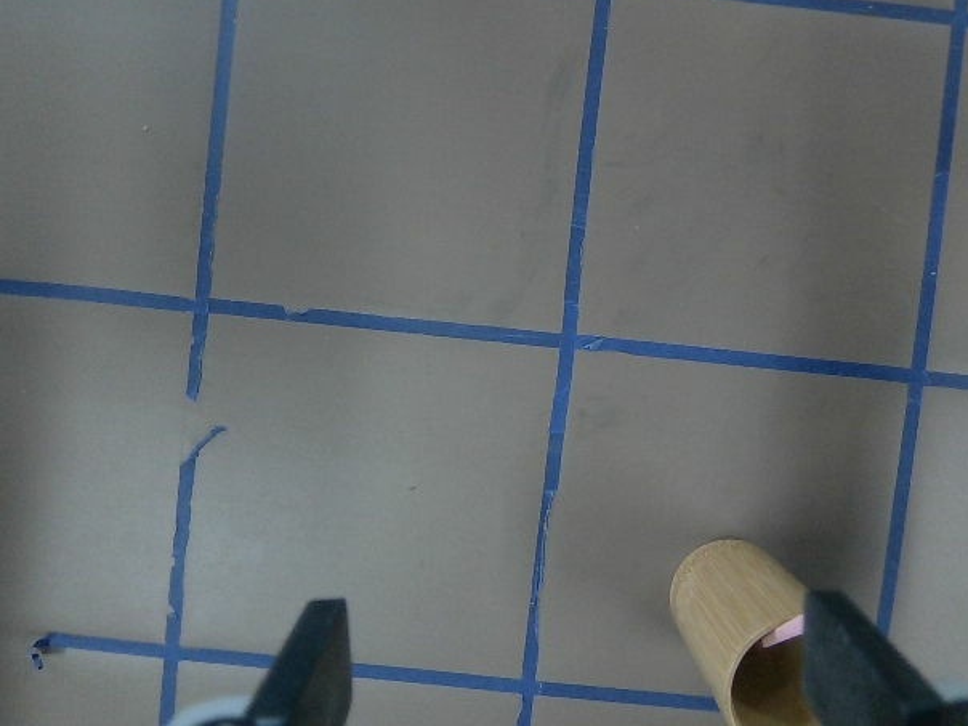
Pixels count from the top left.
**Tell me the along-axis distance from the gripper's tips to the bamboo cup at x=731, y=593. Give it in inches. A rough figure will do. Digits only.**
10

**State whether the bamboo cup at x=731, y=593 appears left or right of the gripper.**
right

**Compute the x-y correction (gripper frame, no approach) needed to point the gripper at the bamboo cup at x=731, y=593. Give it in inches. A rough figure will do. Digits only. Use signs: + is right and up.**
(4, -5)

